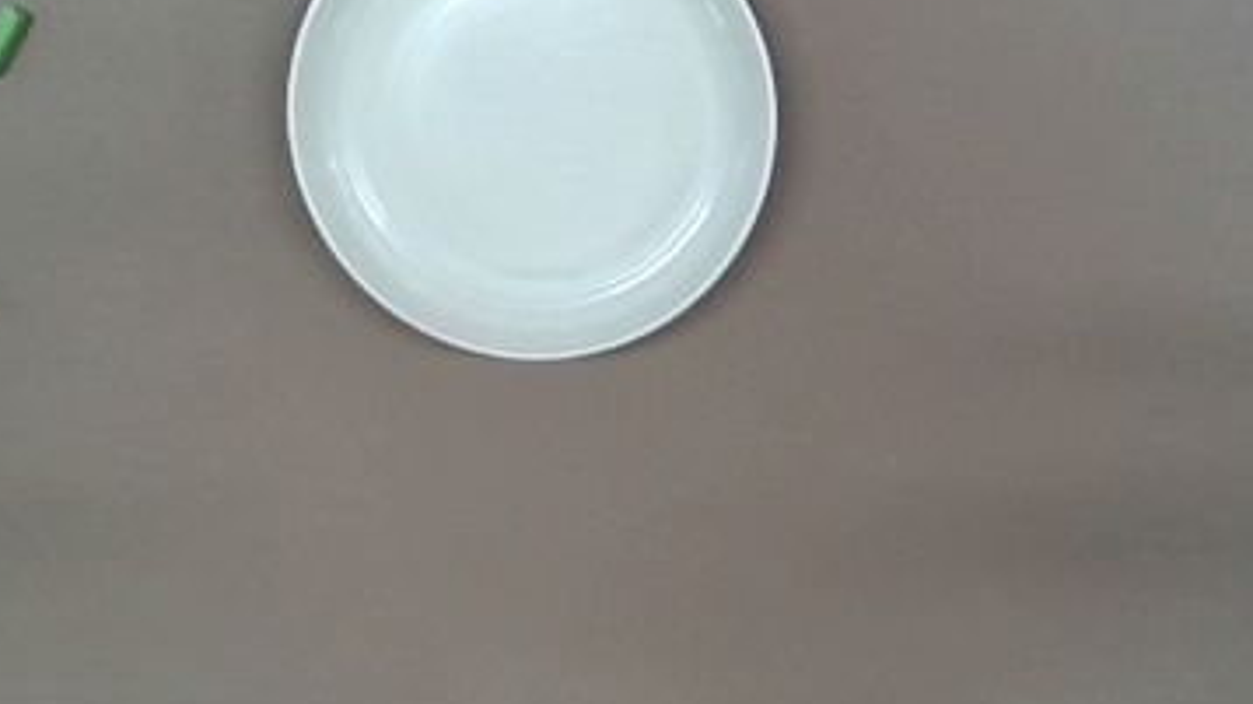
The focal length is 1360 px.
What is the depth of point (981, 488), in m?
0.621
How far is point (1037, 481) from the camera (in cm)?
62.1
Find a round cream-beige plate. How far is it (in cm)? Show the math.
Pixel: (537, 117)
Endpoints: (285, 117), (778, 117)
Size in the image = 778 - 285 = 493 px
True size ≈ 20.1 cm
Depth = focal length × true size / size in the image = 1360 × 20.1 / 493 = 55.4 cm
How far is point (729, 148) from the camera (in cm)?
56.9
